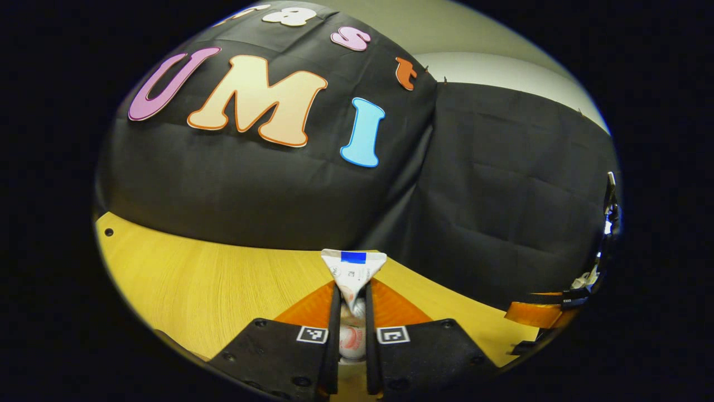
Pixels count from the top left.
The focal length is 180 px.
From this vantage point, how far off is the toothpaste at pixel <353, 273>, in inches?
Maybe 4.9 inches.
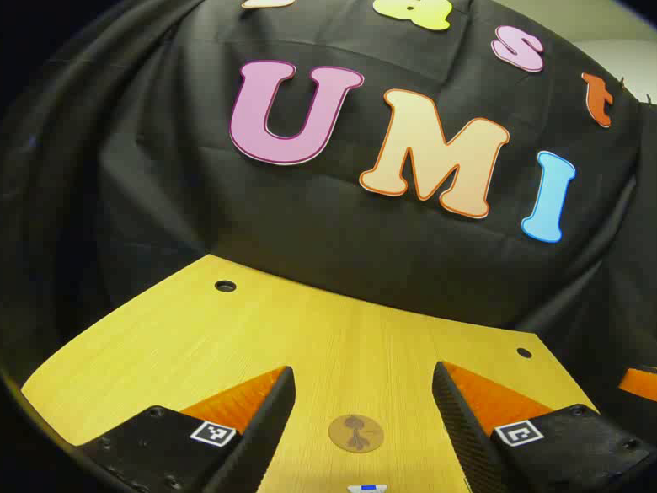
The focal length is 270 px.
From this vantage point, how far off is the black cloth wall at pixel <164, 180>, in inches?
Maybe 24.4 inches.
